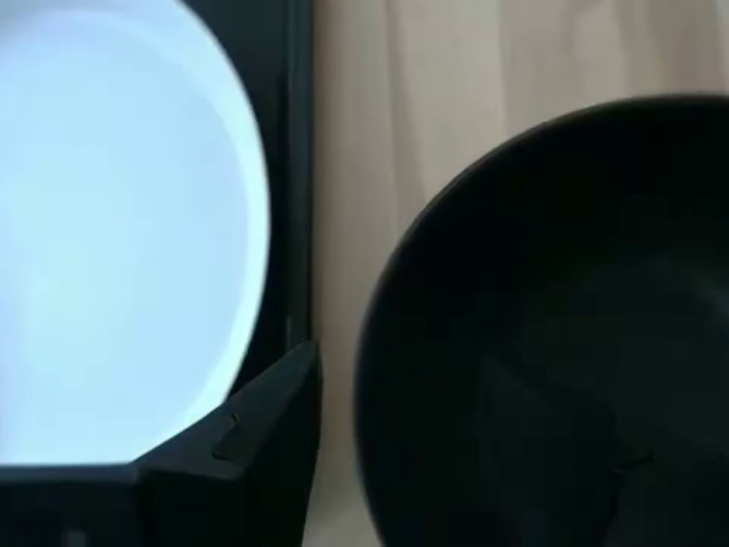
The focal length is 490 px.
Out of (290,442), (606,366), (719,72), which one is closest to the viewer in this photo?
(290,442)

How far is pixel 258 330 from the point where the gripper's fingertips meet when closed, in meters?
0.13

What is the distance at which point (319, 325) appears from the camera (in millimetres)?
222

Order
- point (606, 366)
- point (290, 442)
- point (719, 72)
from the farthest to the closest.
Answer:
1. point (719, 72)
2. point (606, 366)
3. point (290, 442)

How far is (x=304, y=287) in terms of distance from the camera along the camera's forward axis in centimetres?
22.4

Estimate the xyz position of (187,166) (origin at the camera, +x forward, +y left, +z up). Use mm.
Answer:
(233, 84, 51)

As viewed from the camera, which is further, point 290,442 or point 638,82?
point 638,82

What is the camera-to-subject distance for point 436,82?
230 millimetres

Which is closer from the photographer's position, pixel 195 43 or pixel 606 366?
pixel 606 366

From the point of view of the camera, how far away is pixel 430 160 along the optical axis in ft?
0.74

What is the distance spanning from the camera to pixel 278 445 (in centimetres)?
6.9

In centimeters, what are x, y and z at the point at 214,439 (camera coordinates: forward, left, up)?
(6.3, 2.0, -2.2)

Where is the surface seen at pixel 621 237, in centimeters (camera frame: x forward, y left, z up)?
(14.1, -7.4, 1.0)

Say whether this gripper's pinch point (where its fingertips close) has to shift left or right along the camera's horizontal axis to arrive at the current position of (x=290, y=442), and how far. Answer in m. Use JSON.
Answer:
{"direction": "left", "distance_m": 0.020}

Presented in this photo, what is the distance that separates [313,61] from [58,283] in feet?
0.54

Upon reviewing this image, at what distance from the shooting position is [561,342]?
0.15 m

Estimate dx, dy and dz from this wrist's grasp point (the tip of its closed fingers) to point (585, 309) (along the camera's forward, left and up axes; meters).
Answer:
(0.037, -0.057, 0.010)

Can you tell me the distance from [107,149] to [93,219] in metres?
0.04

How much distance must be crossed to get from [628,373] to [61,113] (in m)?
0.27

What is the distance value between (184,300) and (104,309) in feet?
0.13

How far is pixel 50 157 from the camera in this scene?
0.794 ft

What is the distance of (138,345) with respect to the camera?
0.22 metres

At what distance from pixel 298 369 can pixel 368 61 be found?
0.19 meters

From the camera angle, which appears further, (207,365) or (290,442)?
(207,365)

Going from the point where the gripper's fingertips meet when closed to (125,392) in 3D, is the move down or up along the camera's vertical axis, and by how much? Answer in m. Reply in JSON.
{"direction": "down", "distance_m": 0.034}

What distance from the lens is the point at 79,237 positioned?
23.5cm

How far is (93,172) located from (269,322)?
4.52 inches
